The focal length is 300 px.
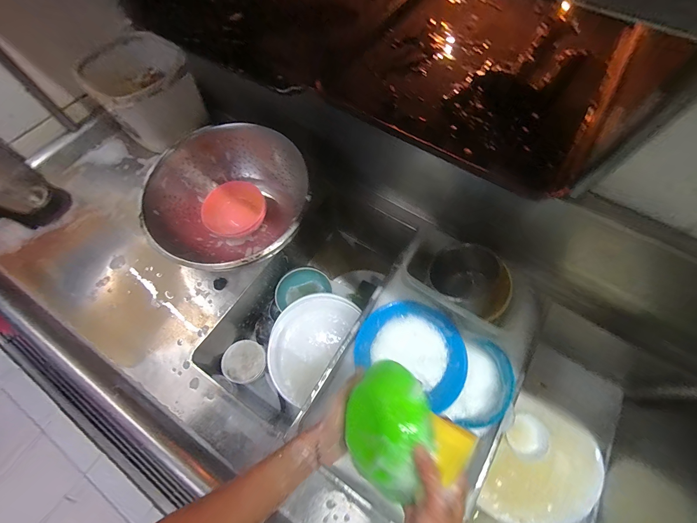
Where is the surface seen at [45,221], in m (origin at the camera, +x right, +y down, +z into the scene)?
(-0.719, -0.095, 0.709)

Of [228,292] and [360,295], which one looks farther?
[360,295]

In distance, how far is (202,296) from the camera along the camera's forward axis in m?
0.641

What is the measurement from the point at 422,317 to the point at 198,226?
0.533m

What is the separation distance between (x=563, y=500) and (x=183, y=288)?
968 millimetres

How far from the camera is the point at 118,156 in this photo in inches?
32.09

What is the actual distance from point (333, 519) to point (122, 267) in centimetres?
64.8

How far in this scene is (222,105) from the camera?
0.817m

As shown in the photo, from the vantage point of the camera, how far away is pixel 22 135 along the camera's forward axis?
70.4cm

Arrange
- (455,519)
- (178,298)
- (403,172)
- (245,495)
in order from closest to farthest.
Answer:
(455,519) < (245,495) < (178,298) < (403,172)

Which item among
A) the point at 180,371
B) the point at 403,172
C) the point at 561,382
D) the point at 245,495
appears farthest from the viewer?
the point at 403,172

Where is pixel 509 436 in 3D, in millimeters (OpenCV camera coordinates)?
(385, 417, 712)

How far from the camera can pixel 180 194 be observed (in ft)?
2.128

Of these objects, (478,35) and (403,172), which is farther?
(403,172)

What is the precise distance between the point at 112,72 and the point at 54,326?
0.616 meters

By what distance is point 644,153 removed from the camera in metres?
0.707

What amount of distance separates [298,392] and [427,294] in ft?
1.228

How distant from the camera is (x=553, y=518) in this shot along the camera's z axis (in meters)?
0.653

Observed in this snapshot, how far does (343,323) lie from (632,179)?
2.617ft

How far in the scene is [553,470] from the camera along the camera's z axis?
2.278 ft

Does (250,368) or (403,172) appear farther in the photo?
(403,172)

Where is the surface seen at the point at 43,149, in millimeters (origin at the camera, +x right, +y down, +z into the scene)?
(-747, -274, 730)

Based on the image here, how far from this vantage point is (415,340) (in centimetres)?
63.7
